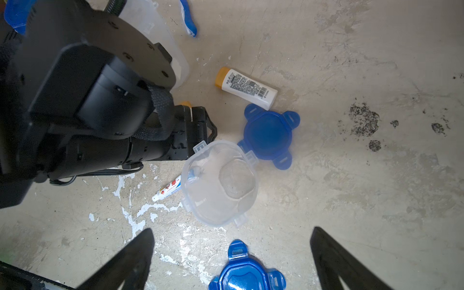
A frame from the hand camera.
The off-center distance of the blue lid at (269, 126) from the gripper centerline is 6.9 cm right.
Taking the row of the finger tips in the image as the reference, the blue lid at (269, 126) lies above it.
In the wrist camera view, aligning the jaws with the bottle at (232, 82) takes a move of 0.1 cm right and 4.9 cm up.
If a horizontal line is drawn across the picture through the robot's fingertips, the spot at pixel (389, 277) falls below it.
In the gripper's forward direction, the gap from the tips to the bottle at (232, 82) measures 26.1 cm.
